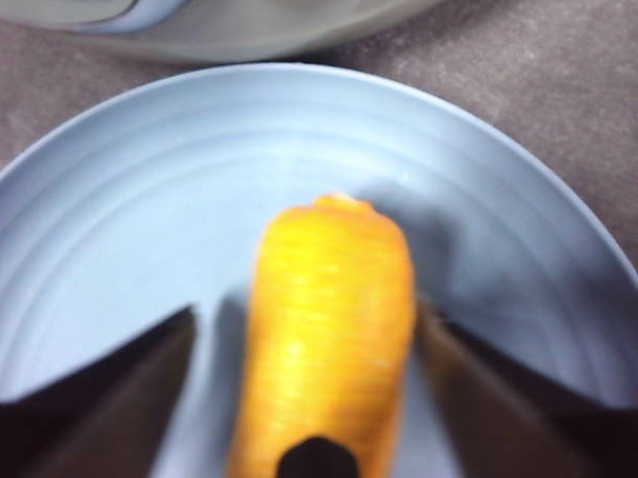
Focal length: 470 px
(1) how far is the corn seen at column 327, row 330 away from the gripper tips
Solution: Estimated at 1.4 in.
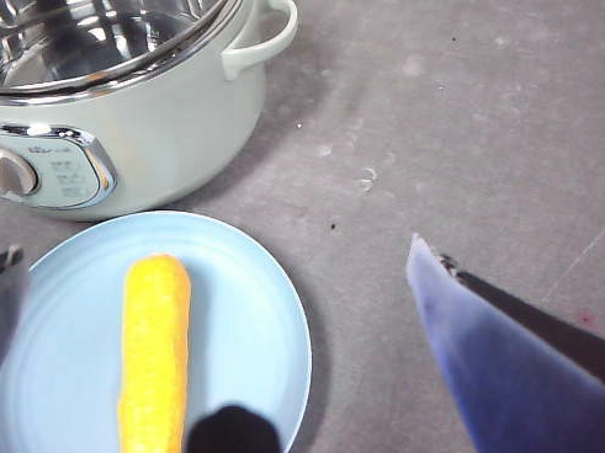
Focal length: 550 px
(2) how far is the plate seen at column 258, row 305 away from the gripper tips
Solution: Estimated at 9.2 in.
